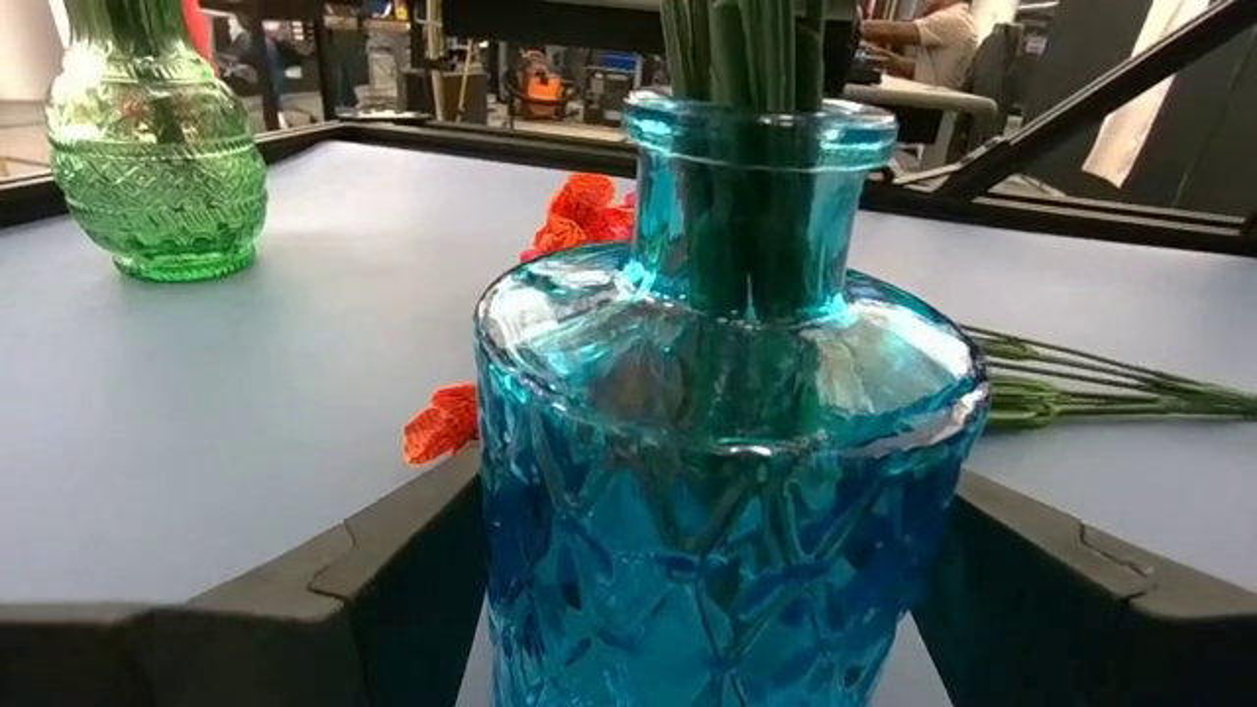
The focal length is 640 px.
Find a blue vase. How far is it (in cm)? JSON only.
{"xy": [735, 401], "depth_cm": 6.6}
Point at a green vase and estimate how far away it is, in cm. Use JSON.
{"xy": [160, 169], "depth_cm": 25.1}
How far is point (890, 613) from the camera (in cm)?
7.9
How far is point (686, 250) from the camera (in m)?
0.07
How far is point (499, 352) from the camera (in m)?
0.07
